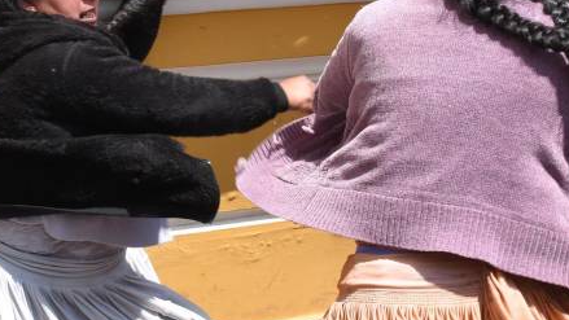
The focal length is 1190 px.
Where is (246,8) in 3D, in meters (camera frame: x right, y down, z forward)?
(-0.11, -0.46, 3.67)

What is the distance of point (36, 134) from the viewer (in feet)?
9.39

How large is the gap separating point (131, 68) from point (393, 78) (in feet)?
2.19

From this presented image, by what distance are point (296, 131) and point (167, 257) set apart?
39.4 inches

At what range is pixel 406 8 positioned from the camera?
2539 millimetres

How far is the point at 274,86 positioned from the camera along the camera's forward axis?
2.87m

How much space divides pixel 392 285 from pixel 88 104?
84 centimetres

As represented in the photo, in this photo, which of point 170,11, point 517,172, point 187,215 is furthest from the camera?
point 170,11

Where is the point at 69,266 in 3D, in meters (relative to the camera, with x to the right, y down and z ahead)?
(-0.55, 0.27, 3.07)

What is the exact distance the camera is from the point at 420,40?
2.49 meters

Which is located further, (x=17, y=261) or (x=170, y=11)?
(x=170, y=11)

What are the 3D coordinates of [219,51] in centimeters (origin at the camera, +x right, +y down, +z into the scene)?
(-20, -33, 368)

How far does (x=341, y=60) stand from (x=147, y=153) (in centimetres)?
54

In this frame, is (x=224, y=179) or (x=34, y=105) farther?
(x=224, y=179)

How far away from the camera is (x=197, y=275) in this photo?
12.3 feet

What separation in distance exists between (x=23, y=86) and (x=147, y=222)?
481 millimetres

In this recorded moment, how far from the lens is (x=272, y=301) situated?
3.83 meters

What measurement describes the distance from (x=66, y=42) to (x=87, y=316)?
2.32ft

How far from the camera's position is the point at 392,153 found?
98.7 inches

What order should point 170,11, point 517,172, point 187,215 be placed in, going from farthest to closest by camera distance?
point 170,11 → point 187,215 → point 517,172

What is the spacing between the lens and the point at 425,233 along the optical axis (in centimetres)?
248

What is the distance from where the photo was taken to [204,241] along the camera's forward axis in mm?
3735
